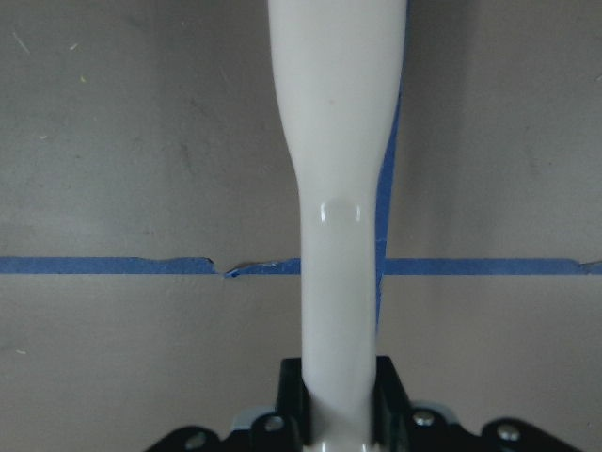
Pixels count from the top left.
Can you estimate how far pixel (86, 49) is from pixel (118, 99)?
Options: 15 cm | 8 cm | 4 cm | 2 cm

2 cm

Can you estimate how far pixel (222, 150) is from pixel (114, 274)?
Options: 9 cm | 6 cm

9 cm

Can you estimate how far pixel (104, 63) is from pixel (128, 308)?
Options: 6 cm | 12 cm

12 cm

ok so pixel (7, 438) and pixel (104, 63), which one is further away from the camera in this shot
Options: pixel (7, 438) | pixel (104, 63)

pixel (7, 438)

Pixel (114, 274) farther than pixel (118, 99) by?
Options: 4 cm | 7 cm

4 cm

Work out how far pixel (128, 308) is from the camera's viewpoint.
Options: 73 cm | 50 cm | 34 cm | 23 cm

23 cm

